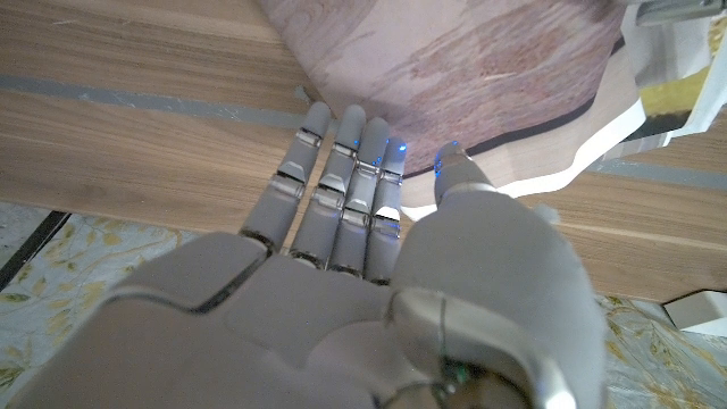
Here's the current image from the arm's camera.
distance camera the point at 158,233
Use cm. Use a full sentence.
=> The point at 158,233 has a depth from the camera of 50.7 centimeters.
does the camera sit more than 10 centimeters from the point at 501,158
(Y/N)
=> Y
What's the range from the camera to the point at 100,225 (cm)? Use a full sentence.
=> The camera's distance to the point at 100,225 comes out to 51.2 centimeters.
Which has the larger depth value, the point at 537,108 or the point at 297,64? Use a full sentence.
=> For the point at 537,108 versus the point at 297,64, the deeper object is the point at 297,64.
